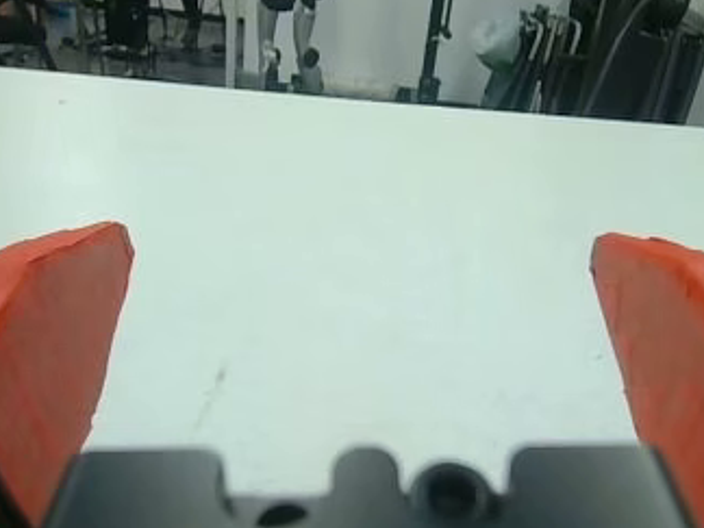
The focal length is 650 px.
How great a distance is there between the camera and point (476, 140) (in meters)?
0.60

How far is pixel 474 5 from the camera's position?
12.190 feet

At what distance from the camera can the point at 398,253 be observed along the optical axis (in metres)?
0.36

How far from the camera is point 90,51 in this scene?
161.55 inches

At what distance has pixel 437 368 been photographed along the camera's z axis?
0.857ft

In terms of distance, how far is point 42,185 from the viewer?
1.326 feet

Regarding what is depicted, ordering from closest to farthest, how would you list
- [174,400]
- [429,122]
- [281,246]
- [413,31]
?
1. [174,400]
2. [281,246]
3. [429,122]
4. [413,31]

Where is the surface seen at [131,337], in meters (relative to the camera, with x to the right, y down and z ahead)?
(-0.089, 0.030, 0.265)

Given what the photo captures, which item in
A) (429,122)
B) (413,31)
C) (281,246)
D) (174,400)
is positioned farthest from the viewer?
(413,31)

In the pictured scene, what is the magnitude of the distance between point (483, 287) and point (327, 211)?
0.398ft

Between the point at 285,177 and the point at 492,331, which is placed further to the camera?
the point at 285,177

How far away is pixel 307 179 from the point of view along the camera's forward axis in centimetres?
45.6

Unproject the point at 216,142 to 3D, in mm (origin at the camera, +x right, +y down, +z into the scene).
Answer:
(-106, -94, 518)

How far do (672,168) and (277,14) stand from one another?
12.268ft

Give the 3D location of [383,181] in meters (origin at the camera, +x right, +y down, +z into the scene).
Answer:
(0.023, -0.059, 0.470)

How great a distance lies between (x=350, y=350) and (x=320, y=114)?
1.311 ft

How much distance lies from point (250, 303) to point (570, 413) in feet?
0.47

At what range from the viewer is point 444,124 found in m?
0.63

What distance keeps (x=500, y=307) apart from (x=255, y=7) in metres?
4.11

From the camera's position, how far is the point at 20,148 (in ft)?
1.53

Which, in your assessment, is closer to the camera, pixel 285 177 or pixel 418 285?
pixel 418 285

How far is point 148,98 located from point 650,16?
5.615 ft

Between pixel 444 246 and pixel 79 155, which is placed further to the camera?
pixel 79 155
